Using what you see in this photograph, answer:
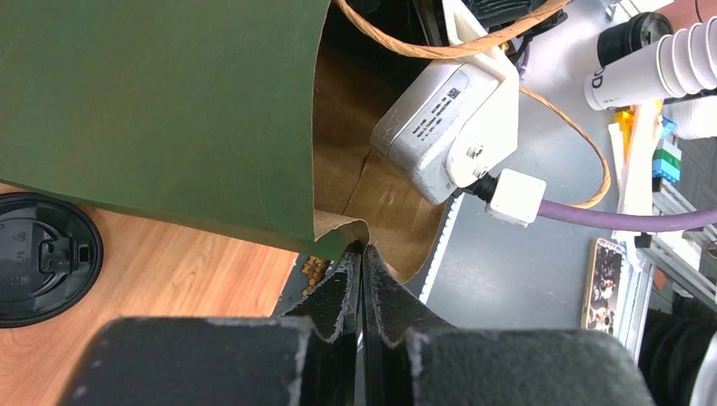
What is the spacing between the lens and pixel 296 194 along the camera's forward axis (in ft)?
0.325

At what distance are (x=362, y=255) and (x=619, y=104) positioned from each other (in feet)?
2.055

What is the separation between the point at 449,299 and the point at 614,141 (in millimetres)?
430

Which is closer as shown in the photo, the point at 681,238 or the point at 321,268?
the point at 321,268

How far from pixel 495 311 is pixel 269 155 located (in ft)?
1.474

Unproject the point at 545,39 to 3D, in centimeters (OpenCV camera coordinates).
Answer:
(28.0, -25.9, 56.2)

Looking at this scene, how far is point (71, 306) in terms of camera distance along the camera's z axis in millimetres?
262

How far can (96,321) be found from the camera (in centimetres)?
28.4

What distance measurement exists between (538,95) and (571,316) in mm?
334

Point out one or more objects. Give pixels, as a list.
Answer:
- bag [169, 111]

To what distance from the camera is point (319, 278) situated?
0.382m

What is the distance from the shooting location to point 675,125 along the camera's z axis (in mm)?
671

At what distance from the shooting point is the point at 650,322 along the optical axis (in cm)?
83.5

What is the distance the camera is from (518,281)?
0.501 metres

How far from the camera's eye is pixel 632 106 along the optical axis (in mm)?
616

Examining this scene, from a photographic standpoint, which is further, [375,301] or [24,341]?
[24,341]

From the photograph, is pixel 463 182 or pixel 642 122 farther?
pixel 642 122

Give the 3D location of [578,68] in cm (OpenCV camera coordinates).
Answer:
(35.1, -22.8, 59.6)
